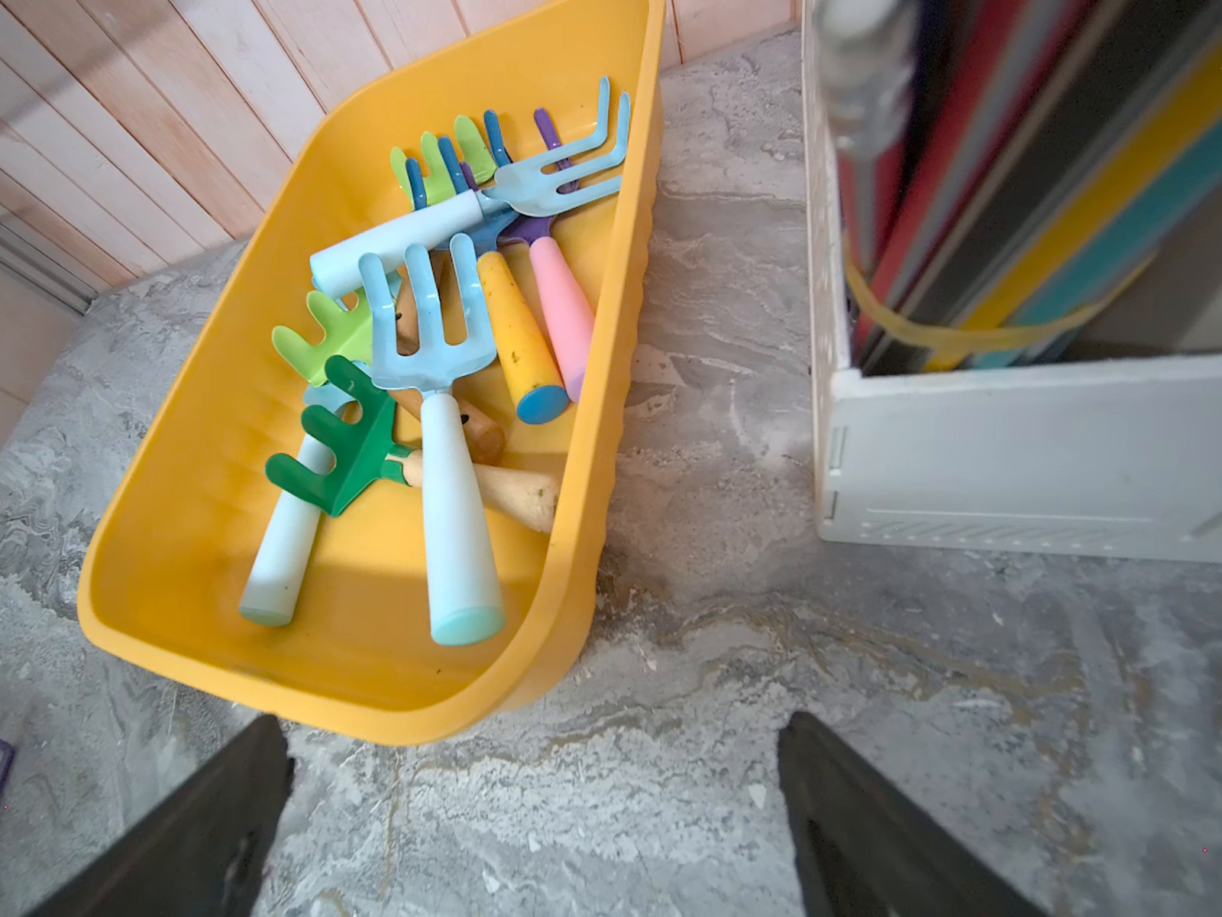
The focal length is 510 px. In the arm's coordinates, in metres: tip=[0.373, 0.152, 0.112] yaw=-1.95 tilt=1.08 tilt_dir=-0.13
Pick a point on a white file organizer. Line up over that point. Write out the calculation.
White file organizer: pixel (1119, 456)
Going straight down, the gripper lands at: (666, 770)
Error right in the image ≈ 0.119 m
Error up in the image ≈ 0.052 m
Image right, in the arm's axes = (cos(yaw), sin(yaw)) = (cos(-1.95), sin(-1.95)) = (-0.370, -0.929)
Image up, in the arm's axes = (-sin(yaw), cos(yaw)) = (0.929, -0.370)
Move = error right × image right + error up × image up = 0.119 × (-0.370, -0.929) + 0.052 × (0.929, -0.370) = (0.004, -0.130) m
New position = tip + move = (0.373, 0.152) + (0.004, -0.130) = (0.377, 0.022) m
Length of the move = √(0.004² + (-0.130)²) = 0.130 m
Lined up before the move (within 0.02 m)? 0.130 ≥ 0.02, so no
